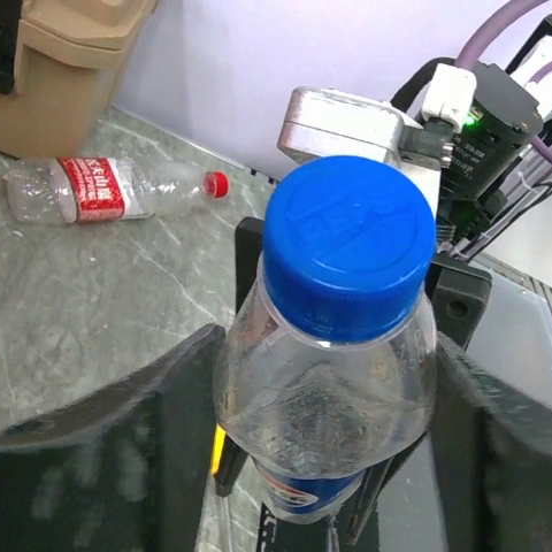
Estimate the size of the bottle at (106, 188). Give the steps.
True span: about 23.0 cm
Opposite edges: (7, 193), (228, 184)
Span in pixels = sqrt((228 - 7)^2 + (193 - 184)^2) = 221 px
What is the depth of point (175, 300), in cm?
51.2
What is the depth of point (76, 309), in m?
0.448
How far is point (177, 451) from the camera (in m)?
0.105
